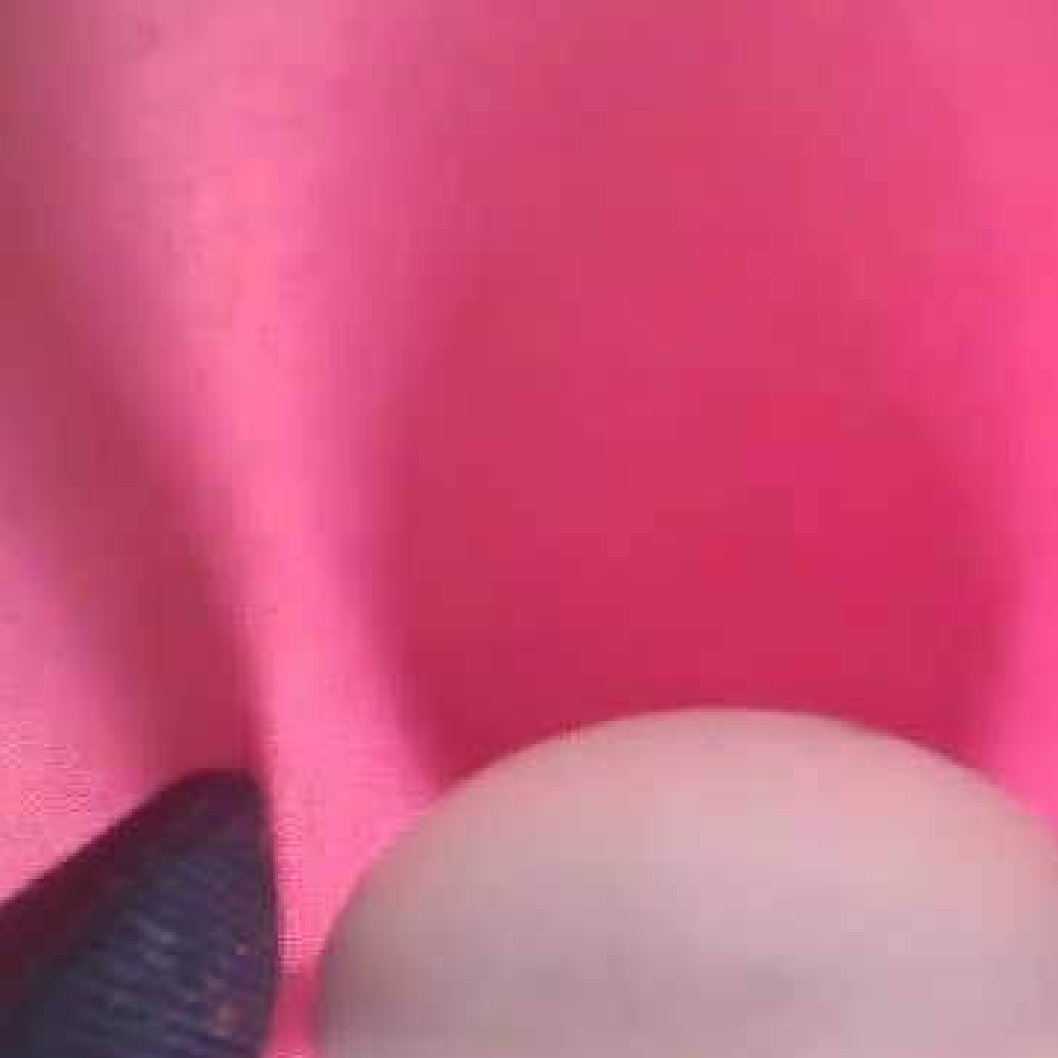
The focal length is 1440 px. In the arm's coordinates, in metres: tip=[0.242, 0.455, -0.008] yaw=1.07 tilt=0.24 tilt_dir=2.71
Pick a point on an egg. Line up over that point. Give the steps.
Egg: pixel (734, 977)
Going straight down, the gripper lands at: (759, 878)
Gap right in the image ~ -0.001 m
Gap up in the image ~ 0.006 m (measured in the arm's xy plane; from this camera angle, the point appears below the landing spot)
Image right, in the arm's axes = (cos(yaw), sin(yaw)) = (cos(1.07), sin(1.07)) = (0.480, 0.877)
Image up, in the arm's axes = (-sin(yaw), cos(yaw)) = (-0.877, 0.480)
Move = gap right * image right + gap up * image up = -0.001 * (0.480, 0.877) + 0.006 * (-0.877, 0.480) = (-0.006, 0.002) m
Goal = tip + move = (0.242, 0.455) + (-0.006, 0.002) = (0.236, 0.457) m
Distance to move = sqrt((-0.006)**2 + 0.002**2) = 0.006 m
Lined up before the move (within 0.02 m)? 0.006 < 0.02, so yes
